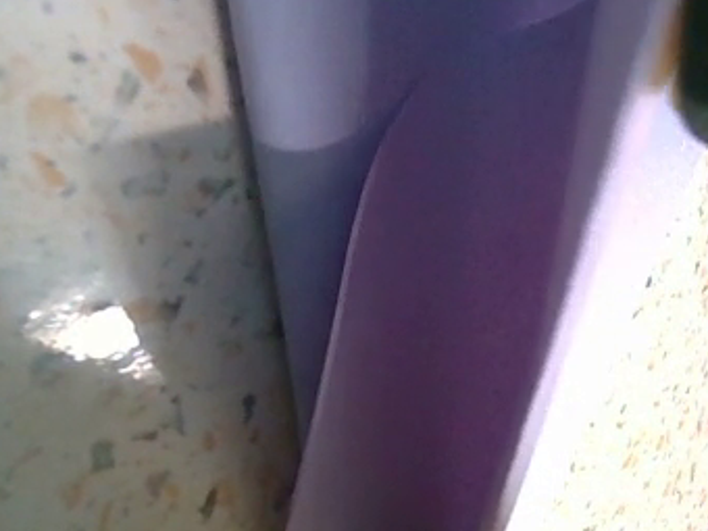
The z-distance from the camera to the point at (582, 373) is 0.114 metres.
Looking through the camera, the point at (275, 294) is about 0.066 metres away.
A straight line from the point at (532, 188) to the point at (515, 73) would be 0.009 metres long.
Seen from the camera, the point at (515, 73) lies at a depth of 0.063 metres.
